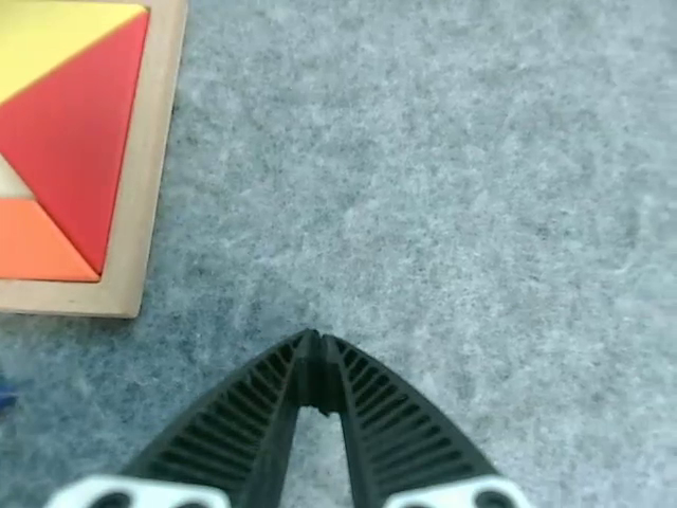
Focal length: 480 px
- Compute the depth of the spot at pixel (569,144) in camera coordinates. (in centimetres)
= 17.0
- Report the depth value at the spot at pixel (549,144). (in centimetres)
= 17.0
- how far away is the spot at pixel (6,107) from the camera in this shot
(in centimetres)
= 15.7
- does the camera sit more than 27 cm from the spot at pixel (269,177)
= no
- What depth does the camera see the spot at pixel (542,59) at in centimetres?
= 18.1
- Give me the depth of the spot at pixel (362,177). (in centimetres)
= 16.4
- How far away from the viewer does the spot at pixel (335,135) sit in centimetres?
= 16.9
